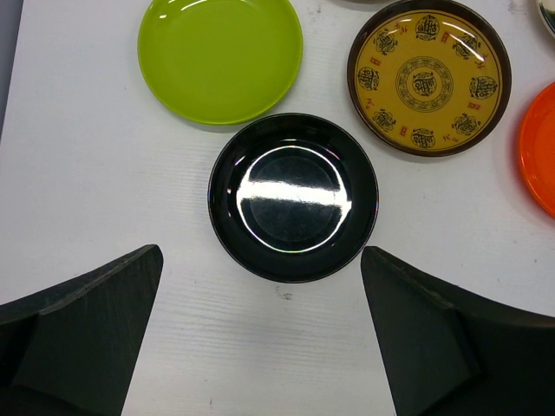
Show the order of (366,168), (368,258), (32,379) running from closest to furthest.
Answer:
(32,379) < (368,258) < (366,168)

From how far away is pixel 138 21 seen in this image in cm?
32.8

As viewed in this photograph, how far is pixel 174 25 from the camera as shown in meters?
0.319

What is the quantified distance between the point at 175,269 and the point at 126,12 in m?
0.256

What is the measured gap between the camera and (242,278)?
1.018 ft

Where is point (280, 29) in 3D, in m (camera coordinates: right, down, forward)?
(0.006, -0.175, 0.319)

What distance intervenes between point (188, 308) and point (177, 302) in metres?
0.012

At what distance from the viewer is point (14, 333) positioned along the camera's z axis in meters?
0.066

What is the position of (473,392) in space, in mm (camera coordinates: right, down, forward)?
(40, 36, 68)

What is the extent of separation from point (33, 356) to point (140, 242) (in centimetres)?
25.3

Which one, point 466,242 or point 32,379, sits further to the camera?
point 466,242

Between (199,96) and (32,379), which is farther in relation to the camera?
(199,96)

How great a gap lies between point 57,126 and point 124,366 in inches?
11.58

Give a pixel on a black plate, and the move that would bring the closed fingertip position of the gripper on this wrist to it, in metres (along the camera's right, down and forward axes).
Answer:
(293,198), offset (0.023, -0.031, 0.160)

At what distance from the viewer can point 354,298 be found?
0.308 m

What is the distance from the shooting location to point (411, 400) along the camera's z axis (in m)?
0.096

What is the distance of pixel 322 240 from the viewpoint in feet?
0.997

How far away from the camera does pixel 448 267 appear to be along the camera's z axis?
0.310m
